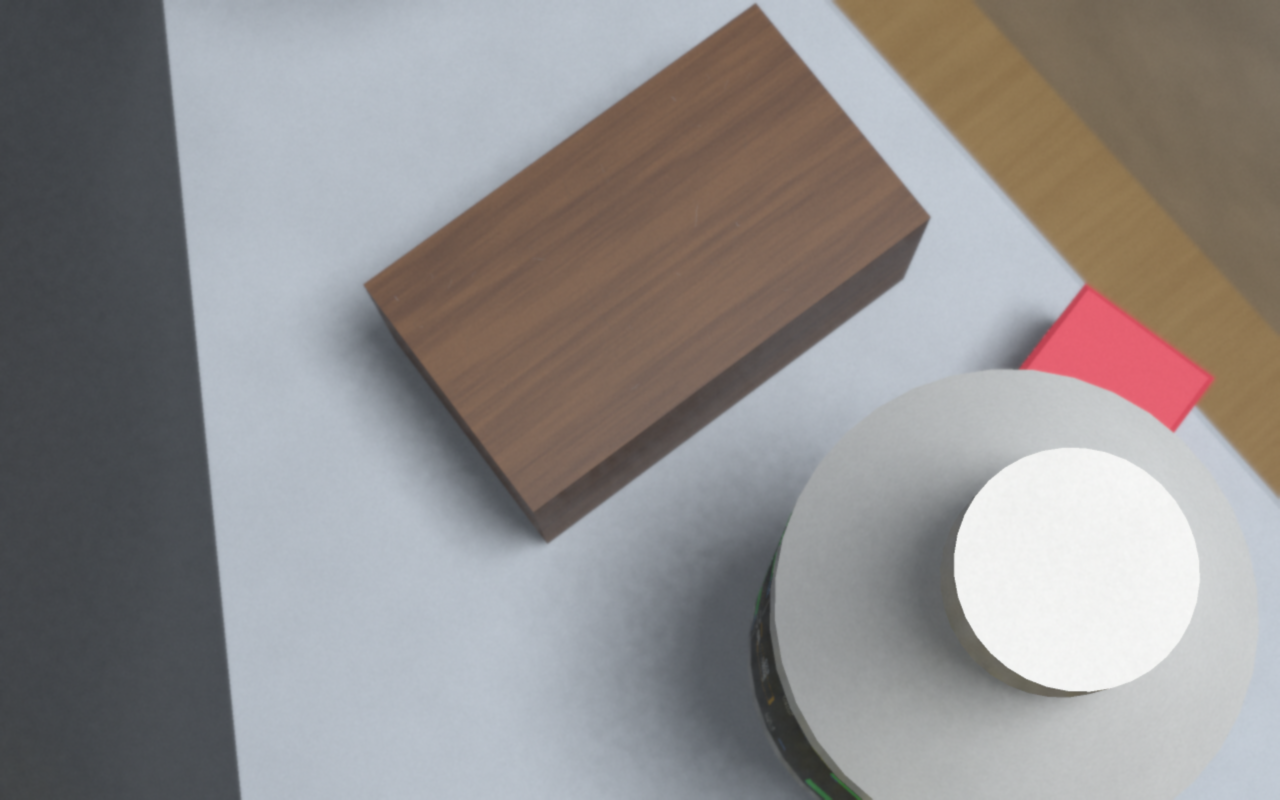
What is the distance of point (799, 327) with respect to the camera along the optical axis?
0.368 metres

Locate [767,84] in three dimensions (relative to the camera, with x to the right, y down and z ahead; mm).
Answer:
(23, -57, 365)

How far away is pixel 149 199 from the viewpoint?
0.375 m

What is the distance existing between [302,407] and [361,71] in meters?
0.071

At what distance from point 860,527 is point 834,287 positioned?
0.285ft

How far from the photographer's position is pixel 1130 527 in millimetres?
247

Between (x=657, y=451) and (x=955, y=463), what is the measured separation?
11.5 centimetres

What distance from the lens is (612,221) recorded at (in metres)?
0.360

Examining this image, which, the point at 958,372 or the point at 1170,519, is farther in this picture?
the point at 958,372

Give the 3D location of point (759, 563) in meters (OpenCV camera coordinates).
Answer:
(0.023, 0.032, 0.390)

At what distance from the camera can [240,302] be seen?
402mm

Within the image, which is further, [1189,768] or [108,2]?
[108,2]

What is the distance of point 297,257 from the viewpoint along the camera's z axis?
1.323ft

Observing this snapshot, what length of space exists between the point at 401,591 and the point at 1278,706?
169 millimetres

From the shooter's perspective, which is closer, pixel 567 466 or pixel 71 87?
pixel 71 87

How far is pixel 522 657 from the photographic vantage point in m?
0.387

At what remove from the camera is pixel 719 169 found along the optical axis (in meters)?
0.361
